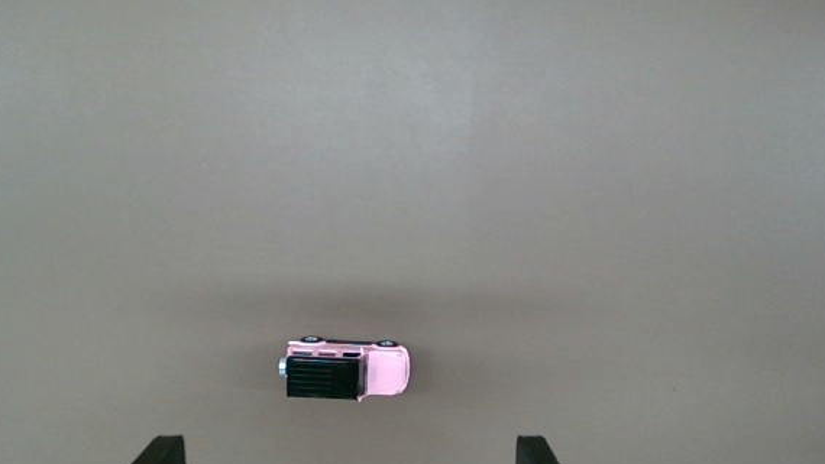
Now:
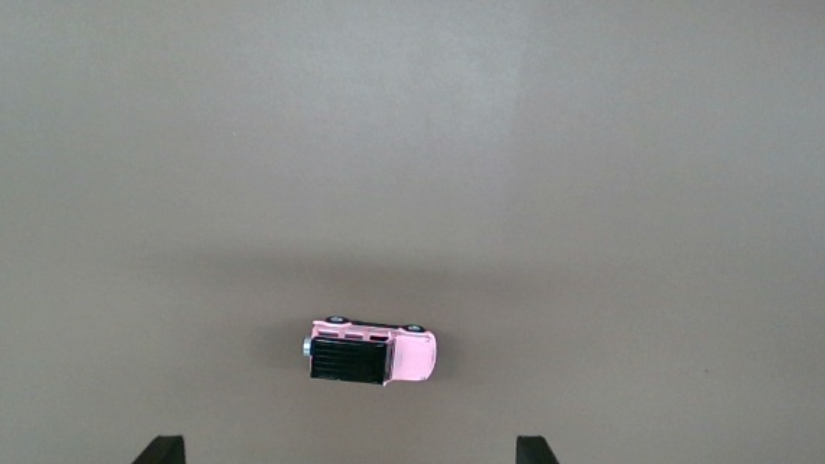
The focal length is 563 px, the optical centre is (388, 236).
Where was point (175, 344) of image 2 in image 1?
[156, 372]
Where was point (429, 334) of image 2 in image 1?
[401, 348]
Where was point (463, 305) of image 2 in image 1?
[434, 319]
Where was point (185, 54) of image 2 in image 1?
[154, 91]
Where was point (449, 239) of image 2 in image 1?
[416, 255]
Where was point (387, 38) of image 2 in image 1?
[344, 66]
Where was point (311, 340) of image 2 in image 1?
[286, 359]
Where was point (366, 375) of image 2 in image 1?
[341, 391]
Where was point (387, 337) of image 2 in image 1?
[359, 353]
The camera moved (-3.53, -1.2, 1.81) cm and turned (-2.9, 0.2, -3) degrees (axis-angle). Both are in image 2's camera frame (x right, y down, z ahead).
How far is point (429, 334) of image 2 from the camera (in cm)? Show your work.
Same point in image 1: (401, 348)
Lens distortion: small
With the camera's turn undone = (401, 348) rotated by (2.9, -0.2, 3) degrees = (394, 319)
Disparity in x = 394 - 429 = -35 px
Pixels from centre = 394 - 388 = 6 px
Depth = (focal length × move right - pixels from centre × move ahead) / disparity = (563 × (-3.53) - 6 × 1.81) / (-35) = (-1987.39 - 10.86) / (-35) = -1998.25 / (-35) = 57.1 cm
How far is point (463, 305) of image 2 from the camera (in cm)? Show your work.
Same point in image 1: (434, 319)
Lens distortion: small
With the camera's turn undone = (434, 319) rotated by (2.9, -0.2, 3) degrees = (428, 292)
Disparity in x = 428 - 463 = -35 px
Pixels from centre = 428 - 388 = 40 px
Depth = (focal length × move right - pixels from centre × move ahead) / disparity = (563 × (-3.53) - 40 × 1.81) / (-35) = (-1987.39 - 72.4) / (-35) = -2059.79 / (-35) = 58.9 cm
